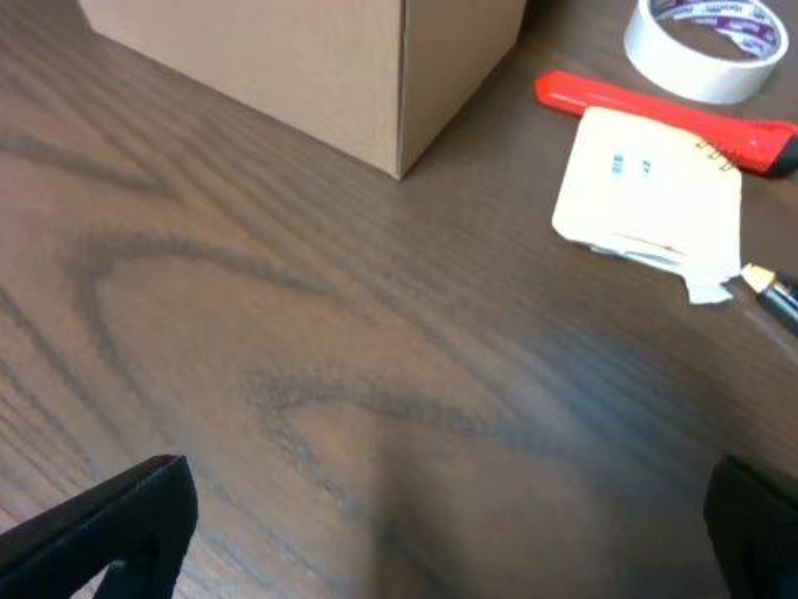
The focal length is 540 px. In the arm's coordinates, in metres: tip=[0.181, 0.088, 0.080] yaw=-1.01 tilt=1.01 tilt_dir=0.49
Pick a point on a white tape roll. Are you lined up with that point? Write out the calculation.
White tape roll: at (712, 80)
Spot straight below the gripper: (418, 563)
Offset right in the image ≈ 0.155 m
Offset up in the image ≈ 0.243 m
Image right, in the arm's axes = (cos(yaw), sin(yaw)) = (cos(-1.01), sin(-1.01)) = (0.532, -0.847)
Image up, in the arm's axes = (-sin(yaw), cos(yaw)) = (0.847, 0.532)
Move = offset right × image right + offset up × image up = 0.155 × (0.532, -0.847) + 0.243 × (0.847, 0.532) = (0.288, -0.002) m
Target = tip + move = (0.181, 0.088) + (0.288, -0.002) = (0.469, 0.086) m
Distance to move = √(0.288² + (-0.002)²) = 0.288 m
Lined up (within 0.02 m)? 0.288 ≥ 0.02, so no
